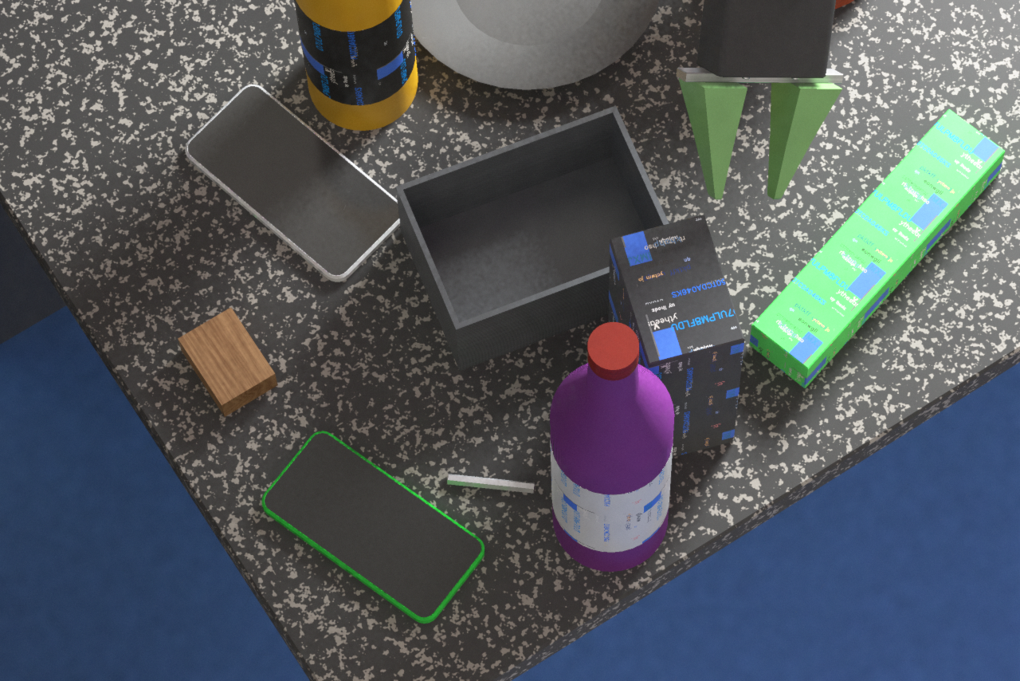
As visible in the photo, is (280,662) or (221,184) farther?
(280,662)

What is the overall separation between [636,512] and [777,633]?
1.068 meters

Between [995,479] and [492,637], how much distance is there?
111.3 centimetres

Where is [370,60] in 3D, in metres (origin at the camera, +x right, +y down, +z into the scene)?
(-0.092, -0.185, 2.380)

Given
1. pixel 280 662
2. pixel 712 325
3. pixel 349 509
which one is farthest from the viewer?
pixel 280 662

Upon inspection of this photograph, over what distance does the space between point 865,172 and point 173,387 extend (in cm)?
49.2

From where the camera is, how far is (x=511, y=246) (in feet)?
8.001

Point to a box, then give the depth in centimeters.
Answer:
[876, 248], 239.6 centimeters

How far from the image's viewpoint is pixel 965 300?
7.942 feet

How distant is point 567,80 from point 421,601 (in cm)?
38.2

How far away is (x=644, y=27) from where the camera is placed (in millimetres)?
2482

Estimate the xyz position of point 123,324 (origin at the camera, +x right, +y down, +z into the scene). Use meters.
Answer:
(-0.260, -0.011, 2.426)

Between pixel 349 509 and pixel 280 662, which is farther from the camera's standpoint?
pixel 280 662

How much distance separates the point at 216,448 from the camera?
7.846ft

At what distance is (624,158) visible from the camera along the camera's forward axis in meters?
2.417

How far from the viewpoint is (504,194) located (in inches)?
96.39

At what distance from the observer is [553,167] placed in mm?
2441

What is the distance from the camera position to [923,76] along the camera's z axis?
2483 millimetres
